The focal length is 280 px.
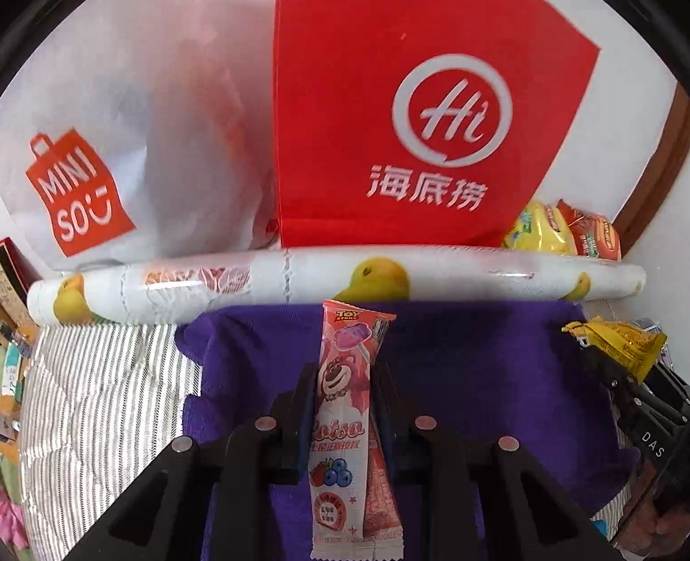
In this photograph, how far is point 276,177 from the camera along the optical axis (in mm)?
179

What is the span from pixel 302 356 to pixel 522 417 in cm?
18.7

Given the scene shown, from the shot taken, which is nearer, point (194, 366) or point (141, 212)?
point (141, 212)

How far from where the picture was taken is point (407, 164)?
17.8cm

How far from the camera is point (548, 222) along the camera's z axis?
285 millimetres

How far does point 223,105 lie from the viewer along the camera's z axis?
0.150 meters

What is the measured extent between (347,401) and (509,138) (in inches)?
7.87

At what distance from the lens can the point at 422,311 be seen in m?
0.193

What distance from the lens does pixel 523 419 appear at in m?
0.172

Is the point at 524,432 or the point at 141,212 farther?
the point at 524,432

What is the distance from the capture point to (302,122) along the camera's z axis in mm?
147

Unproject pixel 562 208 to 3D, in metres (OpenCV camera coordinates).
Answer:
(0.364, -0.128, 0.348)

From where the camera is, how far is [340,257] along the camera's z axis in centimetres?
17.8

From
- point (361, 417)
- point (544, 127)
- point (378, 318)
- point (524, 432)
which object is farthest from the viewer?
point (524, 432)

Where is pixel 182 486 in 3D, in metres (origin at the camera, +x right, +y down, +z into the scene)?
(-0.039, 0.048, 0.043)

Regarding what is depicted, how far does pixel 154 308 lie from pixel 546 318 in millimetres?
332

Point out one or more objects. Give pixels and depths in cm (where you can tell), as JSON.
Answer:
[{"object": "pink lollipop packet", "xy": [348, 420], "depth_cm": 9.2}, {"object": "red paper bag", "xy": [393, 123], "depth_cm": 15.1}, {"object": "fruit-print roll", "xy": [329, 276], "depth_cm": 17.4}, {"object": "white shopping bag", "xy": [123, 145]}, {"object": "purple towel", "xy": [483, 371], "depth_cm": 19.7}]

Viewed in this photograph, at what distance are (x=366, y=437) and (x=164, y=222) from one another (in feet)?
0.569
